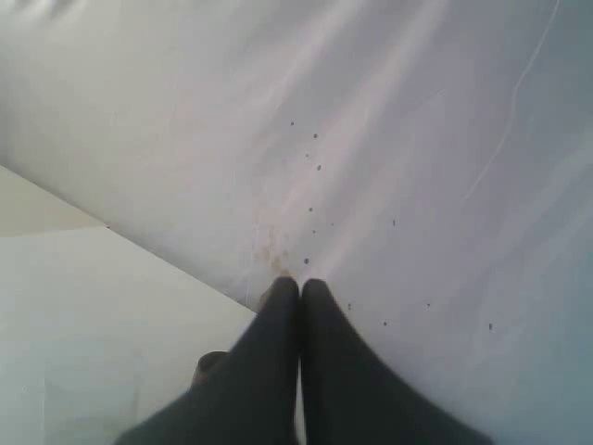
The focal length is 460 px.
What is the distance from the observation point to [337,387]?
70 mm

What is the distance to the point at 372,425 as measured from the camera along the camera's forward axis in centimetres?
5.8

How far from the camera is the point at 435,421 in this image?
0.199 feet

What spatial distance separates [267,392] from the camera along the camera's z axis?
0.222ft

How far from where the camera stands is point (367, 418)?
0.199 ft

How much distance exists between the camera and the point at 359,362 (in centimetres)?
7.8

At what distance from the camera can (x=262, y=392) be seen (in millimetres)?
68

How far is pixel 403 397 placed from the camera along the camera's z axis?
2.65 inches

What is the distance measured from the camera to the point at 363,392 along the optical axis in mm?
68
